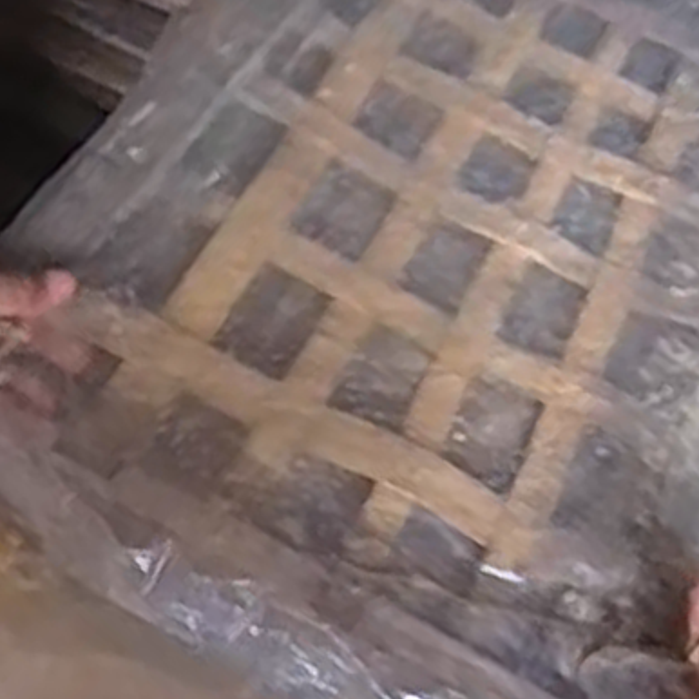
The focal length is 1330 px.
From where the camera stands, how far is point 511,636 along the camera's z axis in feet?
1.732

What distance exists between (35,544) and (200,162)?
213 mm

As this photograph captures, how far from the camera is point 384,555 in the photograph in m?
0.534

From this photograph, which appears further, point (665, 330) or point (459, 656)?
point (665, 330)

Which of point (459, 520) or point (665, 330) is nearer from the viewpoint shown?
point (459, 520)

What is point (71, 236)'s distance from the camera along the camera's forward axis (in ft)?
1.950

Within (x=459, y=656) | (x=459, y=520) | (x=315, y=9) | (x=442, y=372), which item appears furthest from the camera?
(x=315, y=9)

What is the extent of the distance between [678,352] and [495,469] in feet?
0.454

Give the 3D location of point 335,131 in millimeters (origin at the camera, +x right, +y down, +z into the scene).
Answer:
(-8, -116, 721)

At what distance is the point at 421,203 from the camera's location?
2.320ft

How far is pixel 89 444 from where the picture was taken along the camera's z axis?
20.61 inches

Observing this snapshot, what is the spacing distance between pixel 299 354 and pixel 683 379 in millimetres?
195

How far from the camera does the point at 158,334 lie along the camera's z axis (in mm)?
576

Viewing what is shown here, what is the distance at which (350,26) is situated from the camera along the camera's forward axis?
77.7 cm

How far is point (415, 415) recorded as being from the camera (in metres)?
0.596

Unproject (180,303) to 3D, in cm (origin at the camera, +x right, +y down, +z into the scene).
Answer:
(-7.6, -2.0, 60.0)

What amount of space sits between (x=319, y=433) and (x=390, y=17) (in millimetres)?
323

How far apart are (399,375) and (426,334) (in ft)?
0.115

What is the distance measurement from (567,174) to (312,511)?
0.306m

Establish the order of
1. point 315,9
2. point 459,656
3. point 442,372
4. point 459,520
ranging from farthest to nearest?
point 315,9 → point 442,372 → point 459,520 → point 459,656

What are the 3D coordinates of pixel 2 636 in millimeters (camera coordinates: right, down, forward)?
(-142, 117, 533)

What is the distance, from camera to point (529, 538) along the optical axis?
57.0cm

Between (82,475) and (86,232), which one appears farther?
(86,232)
